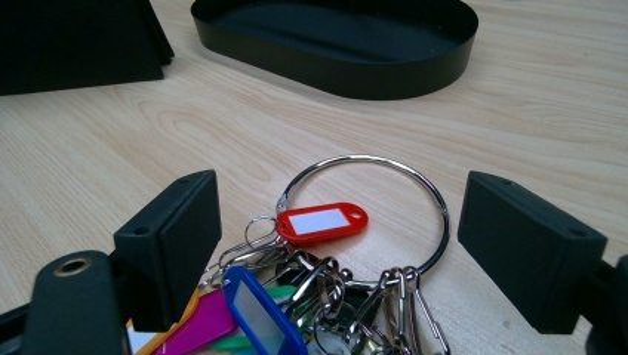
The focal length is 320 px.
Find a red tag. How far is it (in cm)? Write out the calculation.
Pixel: (310, 225)
Opposite edges: (277, 229), (367, 217)
Span in pixels = √((367 − 277)² + (229 − 217)²) = 91 px
True span ≈ 4.5 cm
Depth = focal length × true span / span in pixels = 320 × 4.5 / 91 = 15.8 cm
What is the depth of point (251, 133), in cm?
22.3
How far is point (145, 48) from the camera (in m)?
0.274
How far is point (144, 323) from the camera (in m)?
0.069
